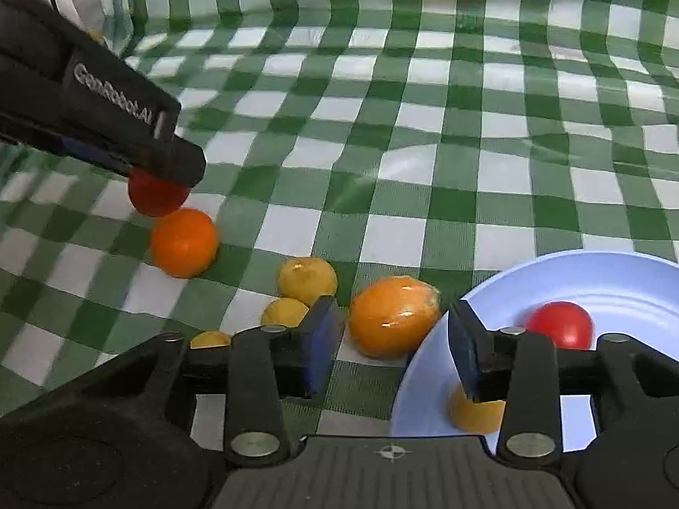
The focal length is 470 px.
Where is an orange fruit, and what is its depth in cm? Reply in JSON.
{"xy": [184, 238], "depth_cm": 22.0}
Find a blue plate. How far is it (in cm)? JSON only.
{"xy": [649, 298], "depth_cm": 20.6}
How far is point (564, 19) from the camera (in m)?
0.406
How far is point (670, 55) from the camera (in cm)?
39.7
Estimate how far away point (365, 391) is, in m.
0.192
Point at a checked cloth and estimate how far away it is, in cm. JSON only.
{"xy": [451, 30], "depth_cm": 41.7}
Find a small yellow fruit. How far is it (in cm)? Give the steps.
Pixel: (305, 278)
Edge pixels: (280, 268), (336, 290)
Size in the image = sqrt((336 - 280)^2 + (290 - 268)^2) = 60 px
True size: about 2.9 cm
Depth = focal length * true size / size in the image = 470 * 2.9 / 60 = 22.7 cm
